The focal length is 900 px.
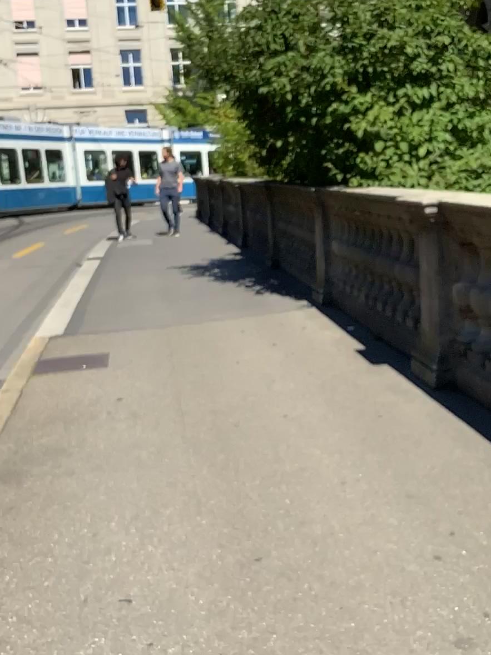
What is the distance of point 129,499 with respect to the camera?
3.73 metres

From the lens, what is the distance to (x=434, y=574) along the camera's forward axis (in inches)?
113

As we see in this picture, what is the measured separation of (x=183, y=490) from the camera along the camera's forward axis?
3774 mm

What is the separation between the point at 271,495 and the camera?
3.65 meters

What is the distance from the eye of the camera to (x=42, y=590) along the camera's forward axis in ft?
9.86

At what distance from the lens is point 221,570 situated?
10.0 feet

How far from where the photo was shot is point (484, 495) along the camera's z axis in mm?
3424

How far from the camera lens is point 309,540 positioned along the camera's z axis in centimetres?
320

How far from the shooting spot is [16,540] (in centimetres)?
340
